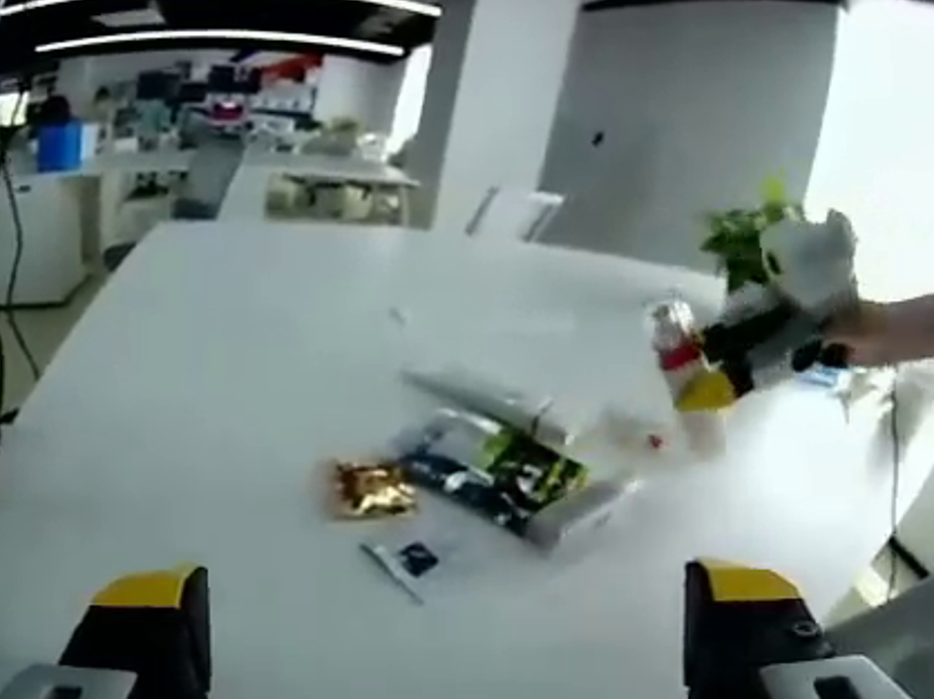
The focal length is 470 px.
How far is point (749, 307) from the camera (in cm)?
34.5
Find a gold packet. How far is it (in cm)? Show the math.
Pixel: (369, 490)
Edges: (334, 490), (414, 490)
Span in the image = 414 - 334 = 80 px
Physical span ~ 6.1 cm
Distance from the camera = focal length * physical span / span in the image = 470 * 6.1 / 80 = 35.8 cm
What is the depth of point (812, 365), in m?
0.28
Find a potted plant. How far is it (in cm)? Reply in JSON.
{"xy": [731, 242], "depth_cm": 93.9}
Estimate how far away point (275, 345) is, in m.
0.52
